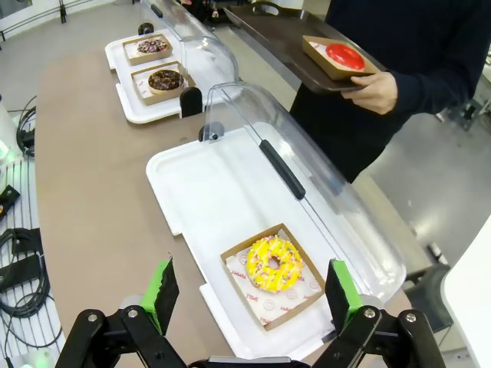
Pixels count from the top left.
the yellow donut near (268, 279) width estimate: 91mm
dist the chocolate donut near (164, 80) to the yellow donut near (268, 279): 553mm
farther from viewpoint the chocolate donut near (164, 80) vs the brown cardboard box near (336, 74): The chocolate donut
